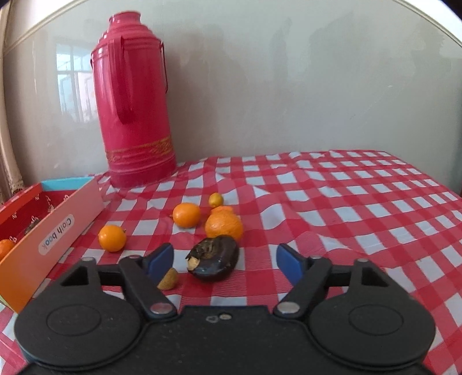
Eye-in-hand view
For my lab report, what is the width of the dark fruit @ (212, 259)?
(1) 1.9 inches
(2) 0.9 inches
1
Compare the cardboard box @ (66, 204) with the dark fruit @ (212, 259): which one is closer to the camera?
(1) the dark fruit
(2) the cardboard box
1
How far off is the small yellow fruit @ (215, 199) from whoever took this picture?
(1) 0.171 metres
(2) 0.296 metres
2
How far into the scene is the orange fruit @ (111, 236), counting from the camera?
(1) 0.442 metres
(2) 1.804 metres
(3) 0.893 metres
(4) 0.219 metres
4
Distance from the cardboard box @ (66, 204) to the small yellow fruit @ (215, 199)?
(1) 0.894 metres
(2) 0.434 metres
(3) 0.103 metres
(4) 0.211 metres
4
